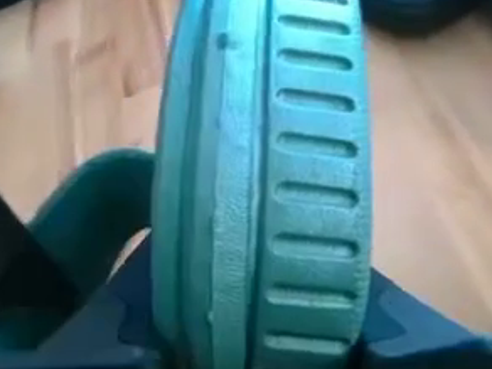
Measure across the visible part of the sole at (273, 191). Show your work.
Physical span ≈ 2.6 cm
Edge pixels: (154, 188), (370, 194)
Span in pixels = √((370 − 154)² + (194 − 188)²) = 216 px
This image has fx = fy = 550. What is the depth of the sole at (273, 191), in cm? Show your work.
Depth = focal length × physical span ÷ span in pixels = 550 × 2.6 ÷ 216 = 6.6 cm
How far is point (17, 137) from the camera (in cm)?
44.6
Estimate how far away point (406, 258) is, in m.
0.293
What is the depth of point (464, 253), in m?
0.285
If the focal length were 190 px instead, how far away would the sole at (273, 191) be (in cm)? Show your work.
Depth = focal length × physical span ÷ span in pixels = 190 × 2.6 ÷ 216 = 2.3 cm
